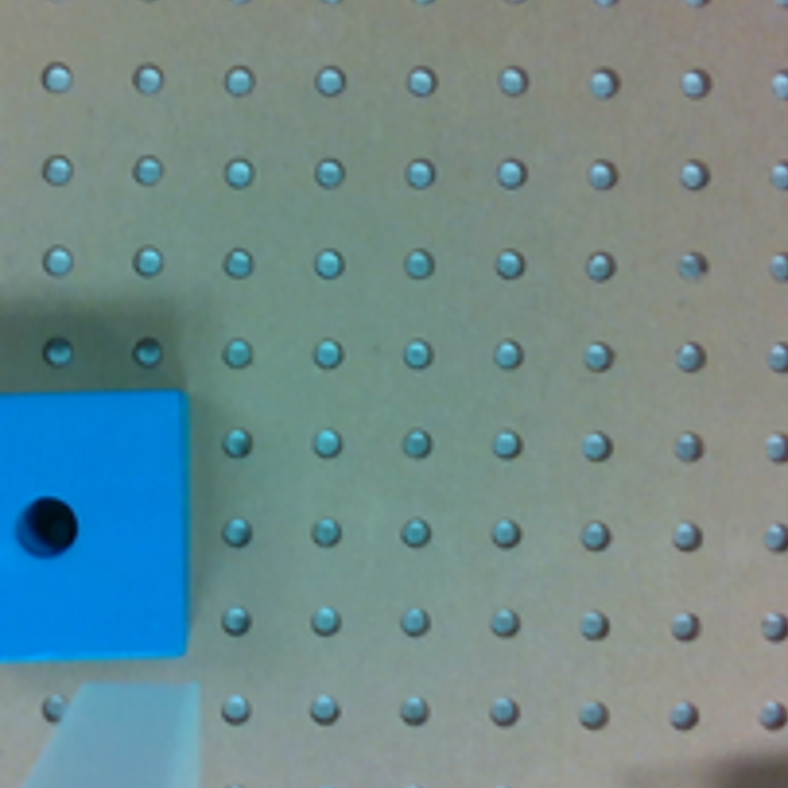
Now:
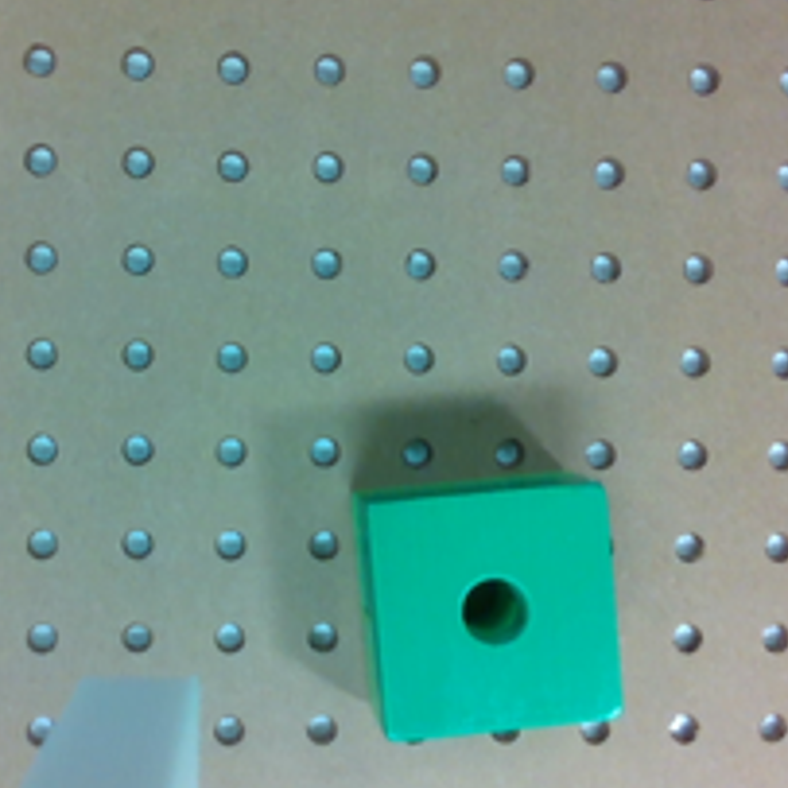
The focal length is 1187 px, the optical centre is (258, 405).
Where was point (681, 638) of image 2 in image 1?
out of view
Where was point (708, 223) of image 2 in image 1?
out of view
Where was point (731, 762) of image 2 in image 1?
out of view
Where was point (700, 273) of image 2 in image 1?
out of view
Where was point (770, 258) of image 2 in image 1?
out of view
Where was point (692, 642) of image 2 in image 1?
out of view
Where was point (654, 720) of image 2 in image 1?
out of view
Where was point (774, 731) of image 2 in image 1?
out of view
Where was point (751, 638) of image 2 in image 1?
out of view
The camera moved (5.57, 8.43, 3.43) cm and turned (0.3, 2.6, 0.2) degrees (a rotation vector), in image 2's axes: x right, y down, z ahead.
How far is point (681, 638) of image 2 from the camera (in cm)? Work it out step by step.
Match in image 1: out of view, so can't triangulate
Depth by eye ≈ 31.9 cm
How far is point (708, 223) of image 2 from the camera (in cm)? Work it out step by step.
Match in image 1: out of view, so can't triangulate
Depth by eye ≈ 31.6 cm
